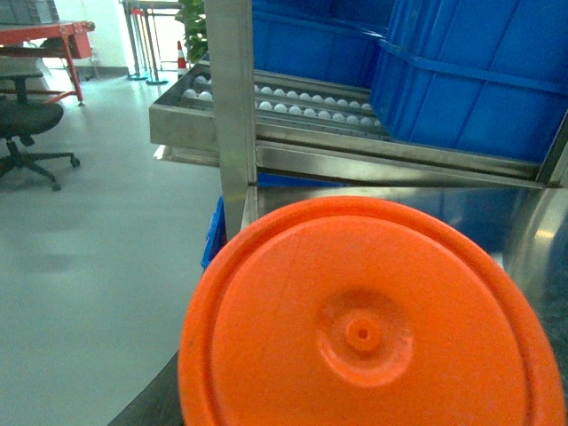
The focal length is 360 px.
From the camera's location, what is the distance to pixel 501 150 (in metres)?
0.748

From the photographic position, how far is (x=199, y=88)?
94.8 cm

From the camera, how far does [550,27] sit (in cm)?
62.3

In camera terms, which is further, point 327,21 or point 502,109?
point 327,21

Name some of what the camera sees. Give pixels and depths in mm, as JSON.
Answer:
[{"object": "capacitor", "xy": [369, 323], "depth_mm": 77}]

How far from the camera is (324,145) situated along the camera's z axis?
26.88 inches

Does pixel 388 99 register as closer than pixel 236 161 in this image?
No

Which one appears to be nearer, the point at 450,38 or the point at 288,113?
the point at 450,38

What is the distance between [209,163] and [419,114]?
427mm

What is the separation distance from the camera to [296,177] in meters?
0.683

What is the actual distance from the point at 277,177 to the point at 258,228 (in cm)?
62.4

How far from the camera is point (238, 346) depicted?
0.076 m

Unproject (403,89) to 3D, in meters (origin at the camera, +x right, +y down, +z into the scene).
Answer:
(0.228, -0.266, 0.712)

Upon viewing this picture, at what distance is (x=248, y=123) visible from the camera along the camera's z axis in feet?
1.980

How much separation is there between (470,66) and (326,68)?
1.732ft

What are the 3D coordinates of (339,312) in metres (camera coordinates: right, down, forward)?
(0.011, 0.020, 0.079)

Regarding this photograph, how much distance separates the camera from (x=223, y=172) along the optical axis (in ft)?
2.117

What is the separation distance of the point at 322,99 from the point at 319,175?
42.9cm
